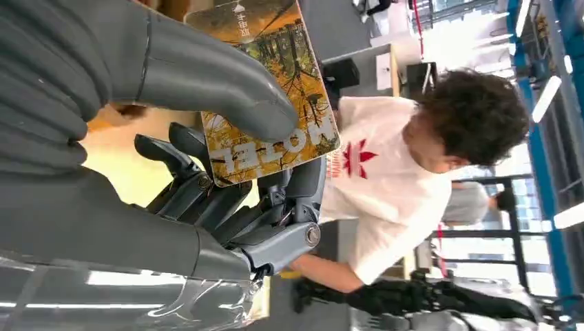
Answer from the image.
**So how far away from us is pixel (382, 174) in this picture (centimeters)? Just the number.**
80.5

**So how far away from us is pixel (427, 192) in this picture (centimeters)? Just the number.**
76.1

**Roughly how far is pixel (427, 192) from pixel (382, 174) in the actual scene (centimeters)? Just the number.**
11.9

